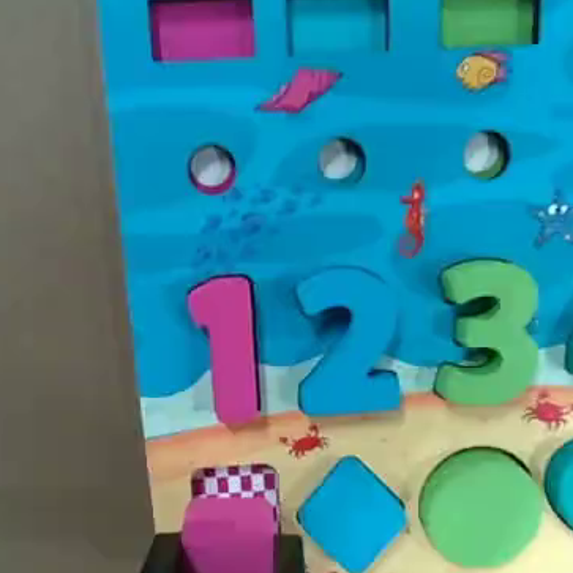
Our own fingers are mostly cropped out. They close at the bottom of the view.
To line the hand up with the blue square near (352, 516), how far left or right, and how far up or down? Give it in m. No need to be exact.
Right: 0.03 m; up: 0.01 m
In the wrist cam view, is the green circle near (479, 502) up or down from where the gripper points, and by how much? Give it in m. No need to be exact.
Up: 0.01 m
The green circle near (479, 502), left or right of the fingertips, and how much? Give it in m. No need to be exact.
Right: 0.07 m
